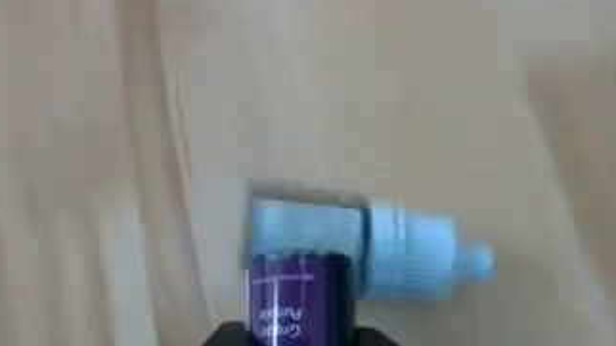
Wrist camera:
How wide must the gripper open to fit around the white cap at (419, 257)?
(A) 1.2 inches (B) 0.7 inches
(B)
